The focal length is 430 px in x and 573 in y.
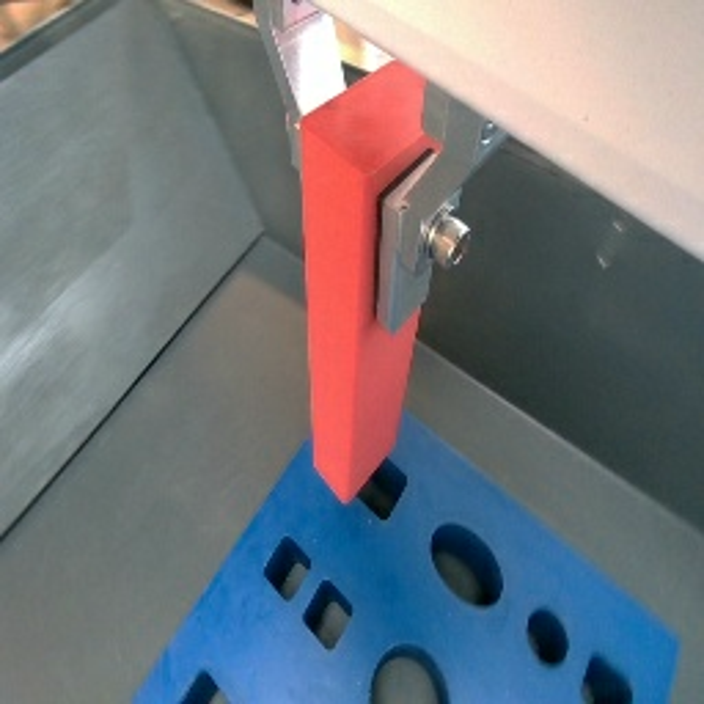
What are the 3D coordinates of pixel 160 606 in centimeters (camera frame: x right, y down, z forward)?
(-13.2, 13.7, 30.6)

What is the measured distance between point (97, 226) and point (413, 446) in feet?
1.005

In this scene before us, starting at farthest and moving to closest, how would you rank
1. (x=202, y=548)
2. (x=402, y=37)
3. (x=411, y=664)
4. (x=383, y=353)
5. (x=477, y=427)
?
(x=477, y=427), (x=202, y=548), (x=411, y=664), (x=383, y=353), (x=402, y=37)

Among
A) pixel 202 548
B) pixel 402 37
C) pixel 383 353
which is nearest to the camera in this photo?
pixel 402 37

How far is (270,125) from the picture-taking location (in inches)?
15.09

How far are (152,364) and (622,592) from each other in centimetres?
38.4

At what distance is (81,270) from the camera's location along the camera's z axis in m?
0.366

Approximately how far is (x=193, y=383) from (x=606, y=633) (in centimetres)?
33.3

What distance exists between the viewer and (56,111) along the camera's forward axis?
36.4cm

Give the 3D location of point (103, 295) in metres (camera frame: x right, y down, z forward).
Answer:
(-0.211, -0.037, 0.374)

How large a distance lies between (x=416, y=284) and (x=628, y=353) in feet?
0.732

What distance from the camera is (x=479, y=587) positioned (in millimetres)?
294

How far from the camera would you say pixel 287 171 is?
0.397 metres

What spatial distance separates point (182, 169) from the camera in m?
0.414

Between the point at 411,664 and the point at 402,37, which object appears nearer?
the point at 402,37

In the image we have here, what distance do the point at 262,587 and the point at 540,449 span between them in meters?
0.226

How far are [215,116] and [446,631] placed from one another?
394 millimetres

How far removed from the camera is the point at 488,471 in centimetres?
33.5

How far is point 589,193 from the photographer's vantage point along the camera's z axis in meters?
0.265

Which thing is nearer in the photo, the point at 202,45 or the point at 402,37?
the point at 402,37

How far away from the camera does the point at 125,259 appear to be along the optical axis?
1.262ft

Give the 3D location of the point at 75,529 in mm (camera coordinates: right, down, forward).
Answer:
(-211, 105, 334)

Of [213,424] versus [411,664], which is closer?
[411,664]
